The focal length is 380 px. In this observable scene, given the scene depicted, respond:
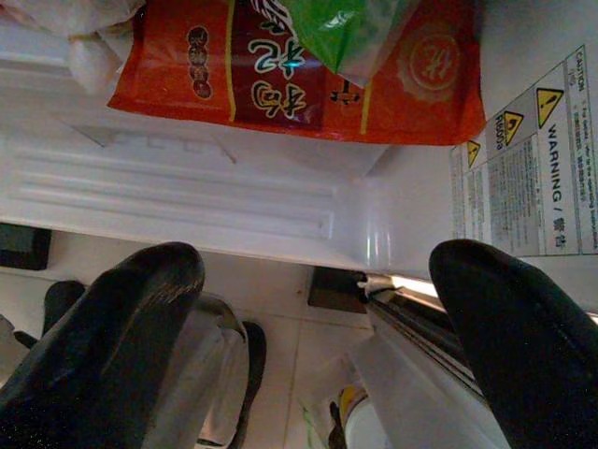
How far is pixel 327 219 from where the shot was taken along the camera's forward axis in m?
0.460

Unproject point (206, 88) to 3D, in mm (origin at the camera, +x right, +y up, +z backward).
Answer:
(-53, 74, -213)

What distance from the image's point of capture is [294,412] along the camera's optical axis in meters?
0.612

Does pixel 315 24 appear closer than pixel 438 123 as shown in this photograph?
Yes

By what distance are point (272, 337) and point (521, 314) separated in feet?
1.894

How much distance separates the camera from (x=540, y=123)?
0.131 metres

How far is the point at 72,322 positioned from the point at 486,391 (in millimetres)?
83

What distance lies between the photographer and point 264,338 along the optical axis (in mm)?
614

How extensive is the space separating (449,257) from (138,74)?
0.646ft

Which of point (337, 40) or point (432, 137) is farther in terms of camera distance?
point (432, 137)

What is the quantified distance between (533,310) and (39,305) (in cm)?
71.3

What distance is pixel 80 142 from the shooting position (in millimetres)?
468

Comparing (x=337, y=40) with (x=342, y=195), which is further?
(x=342, y=195)

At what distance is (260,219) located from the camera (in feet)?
1.541

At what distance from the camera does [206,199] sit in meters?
0.474

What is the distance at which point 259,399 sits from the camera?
24.39 inches

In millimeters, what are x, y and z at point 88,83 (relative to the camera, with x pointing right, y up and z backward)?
(-118, 75, -208)

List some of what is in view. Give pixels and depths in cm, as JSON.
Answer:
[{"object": "orange packet", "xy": [279, 75], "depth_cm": 20.5}]
